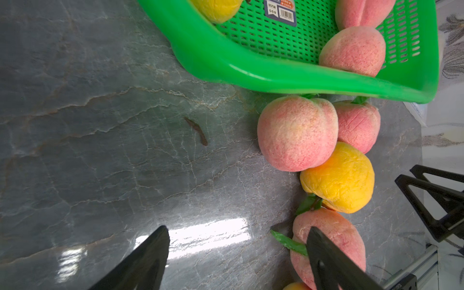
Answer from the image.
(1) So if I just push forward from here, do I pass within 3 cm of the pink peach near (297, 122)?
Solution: nope
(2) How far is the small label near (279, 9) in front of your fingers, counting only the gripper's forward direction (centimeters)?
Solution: 18.6 cm.
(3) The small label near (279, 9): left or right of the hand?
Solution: Right for the small label near (279, 9).
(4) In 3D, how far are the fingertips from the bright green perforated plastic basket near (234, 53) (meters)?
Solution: Looks like 0.090 m.
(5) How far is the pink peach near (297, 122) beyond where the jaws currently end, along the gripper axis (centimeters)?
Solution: Roughly 6.5 cm ahead of the tips.
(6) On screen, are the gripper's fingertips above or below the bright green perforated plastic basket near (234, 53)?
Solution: The gripper's fingertips appear below the bright green perforated plastic basket near (234, 53) in the frame.
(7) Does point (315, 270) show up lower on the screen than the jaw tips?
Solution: Yep.
